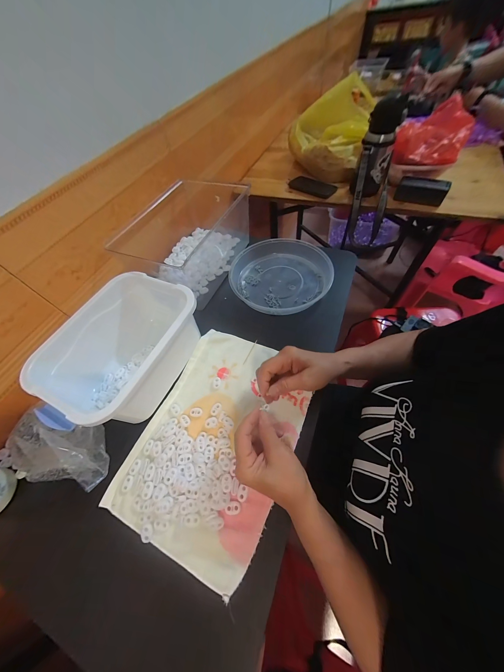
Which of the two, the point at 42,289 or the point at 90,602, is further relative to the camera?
the point at 42,289

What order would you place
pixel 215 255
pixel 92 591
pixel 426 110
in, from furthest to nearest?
pixel 426 110 → pixel 215 255 → pixel 92 591

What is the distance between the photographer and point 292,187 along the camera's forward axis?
2.727 feet

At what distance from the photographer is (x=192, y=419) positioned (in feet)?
1.248

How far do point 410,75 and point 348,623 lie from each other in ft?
9.163

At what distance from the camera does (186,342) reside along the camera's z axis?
432 mm

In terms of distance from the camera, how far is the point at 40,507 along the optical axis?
14.71 inches

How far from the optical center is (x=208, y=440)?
1.172 ft

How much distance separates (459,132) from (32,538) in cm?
134.3

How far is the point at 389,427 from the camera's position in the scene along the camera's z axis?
275 mm

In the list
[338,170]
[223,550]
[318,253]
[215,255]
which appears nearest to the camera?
[223,550]

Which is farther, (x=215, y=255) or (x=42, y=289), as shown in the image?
(x=215, y=255)

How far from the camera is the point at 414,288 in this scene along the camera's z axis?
3.568ft

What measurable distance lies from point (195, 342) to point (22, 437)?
311 millimetres

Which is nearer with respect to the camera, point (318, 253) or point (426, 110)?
point (318, 253)

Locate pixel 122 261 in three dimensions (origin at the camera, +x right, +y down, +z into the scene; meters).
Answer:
(-0.292, -0.167, 0.498)

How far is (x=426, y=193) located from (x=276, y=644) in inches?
46.05

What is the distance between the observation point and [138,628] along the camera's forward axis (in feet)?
0.989

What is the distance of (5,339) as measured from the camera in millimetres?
364

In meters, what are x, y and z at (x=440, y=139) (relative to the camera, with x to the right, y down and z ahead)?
(0.568, -0.593, 0.665)

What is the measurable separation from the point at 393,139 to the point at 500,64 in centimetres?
105.4

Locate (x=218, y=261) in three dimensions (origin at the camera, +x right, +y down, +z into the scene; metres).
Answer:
(-0.090, -0.198, 0.586)

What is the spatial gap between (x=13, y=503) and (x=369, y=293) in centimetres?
176.8
